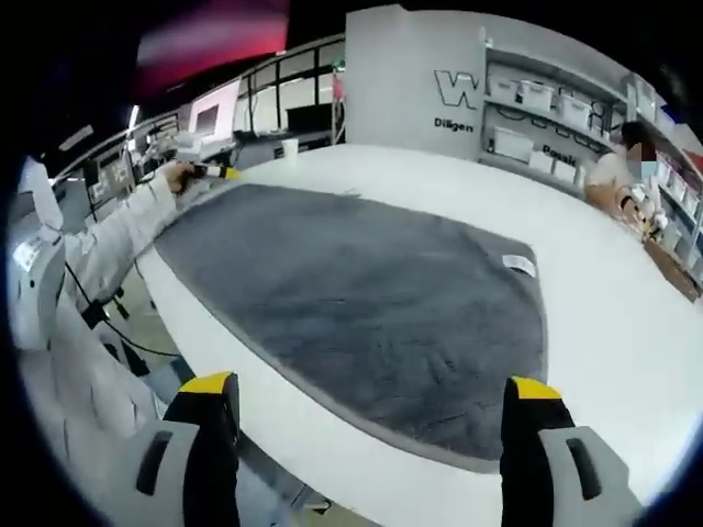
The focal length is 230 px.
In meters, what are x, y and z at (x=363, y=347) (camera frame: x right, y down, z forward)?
(0.001, 0.062, 0.182)

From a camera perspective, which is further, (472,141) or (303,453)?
(472,141)

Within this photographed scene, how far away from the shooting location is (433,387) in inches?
5.97

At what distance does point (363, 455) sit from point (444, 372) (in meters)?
0.087

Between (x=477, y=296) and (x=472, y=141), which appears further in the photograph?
(x=472, y=141)

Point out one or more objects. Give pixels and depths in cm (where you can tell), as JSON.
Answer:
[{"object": "white label", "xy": [516, 264], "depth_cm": 27.1}, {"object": "sleeve", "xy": [120, 236]}]

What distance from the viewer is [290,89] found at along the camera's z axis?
3.479m

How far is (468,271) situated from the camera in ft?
0.842

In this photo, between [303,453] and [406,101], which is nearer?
[303,453]

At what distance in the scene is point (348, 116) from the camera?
2932 millimetres

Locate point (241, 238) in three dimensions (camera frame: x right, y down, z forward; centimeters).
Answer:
(-18.9, -5.1, 32.7)

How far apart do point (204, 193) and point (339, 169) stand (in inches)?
17.09

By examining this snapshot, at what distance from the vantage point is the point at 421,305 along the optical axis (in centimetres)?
21.7

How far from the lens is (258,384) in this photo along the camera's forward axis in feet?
0.501

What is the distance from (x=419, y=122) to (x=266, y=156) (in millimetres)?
2037

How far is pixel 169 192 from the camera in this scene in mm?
371

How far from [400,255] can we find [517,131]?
10.191 ft

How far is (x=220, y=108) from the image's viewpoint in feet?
1.746
